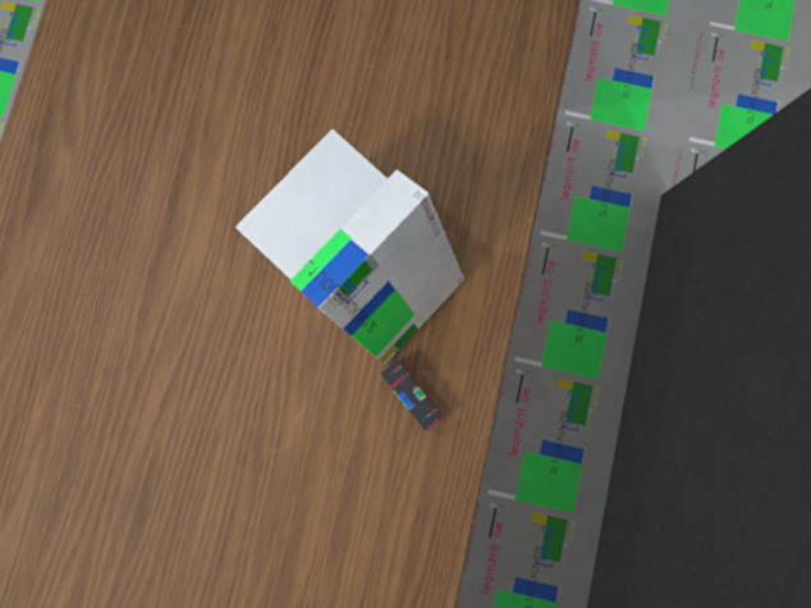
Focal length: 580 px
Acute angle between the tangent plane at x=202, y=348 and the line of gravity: 90°
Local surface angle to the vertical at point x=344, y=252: 70°
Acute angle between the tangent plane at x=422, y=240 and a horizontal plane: 70°
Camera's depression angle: 83°
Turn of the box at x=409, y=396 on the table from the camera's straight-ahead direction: 35°
